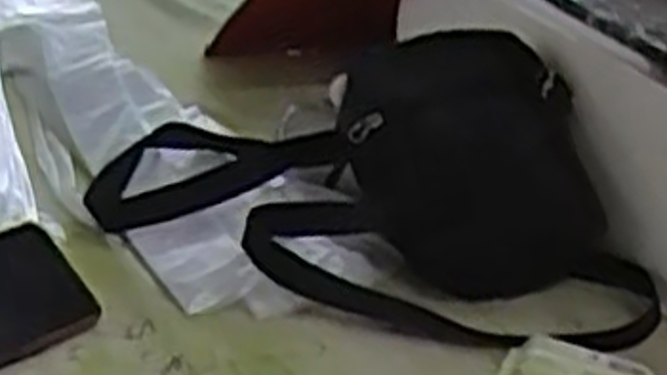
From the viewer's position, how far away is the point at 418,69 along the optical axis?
85.1cm

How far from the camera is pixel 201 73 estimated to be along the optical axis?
115.6 cm

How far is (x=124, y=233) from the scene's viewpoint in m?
0.816

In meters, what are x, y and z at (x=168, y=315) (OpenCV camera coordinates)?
(-0.102, 0.079, 0.753)

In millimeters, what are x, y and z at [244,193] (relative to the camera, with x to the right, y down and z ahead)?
(-58, 4, 804)

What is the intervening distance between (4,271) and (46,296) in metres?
0.029

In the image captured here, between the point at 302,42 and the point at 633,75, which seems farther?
the point at 302,42

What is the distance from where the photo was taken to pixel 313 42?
1.156 m

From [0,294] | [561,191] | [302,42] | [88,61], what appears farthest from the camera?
[302,42]

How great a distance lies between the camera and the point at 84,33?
3.322ft

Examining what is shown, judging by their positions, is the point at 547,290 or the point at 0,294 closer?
the point at 0,294

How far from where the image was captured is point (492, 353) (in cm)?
76.3

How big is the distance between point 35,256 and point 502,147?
312 millimetres

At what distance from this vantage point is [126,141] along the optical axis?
0.916m

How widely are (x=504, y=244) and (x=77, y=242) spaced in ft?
0.944

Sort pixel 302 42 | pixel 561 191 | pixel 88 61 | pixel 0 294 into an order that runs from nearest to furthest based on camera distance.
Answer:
pixel 0 294
pixel 561 191
pixel 88 61
pixel 302 42

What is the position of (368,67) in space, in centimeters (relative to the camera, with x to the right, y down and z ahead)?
(2.5, -8.6, 87.3)

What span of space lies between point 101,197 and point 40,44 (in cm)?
21.0

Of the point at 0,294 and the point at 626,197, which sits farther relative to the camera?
the point at 626,197

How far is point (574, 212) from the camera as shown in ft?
2.617

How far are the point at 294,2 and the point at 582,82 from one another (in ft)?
1.047

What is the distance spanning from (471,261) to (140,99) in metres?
0.307

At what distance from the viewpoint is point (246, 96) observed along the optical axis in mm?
1091
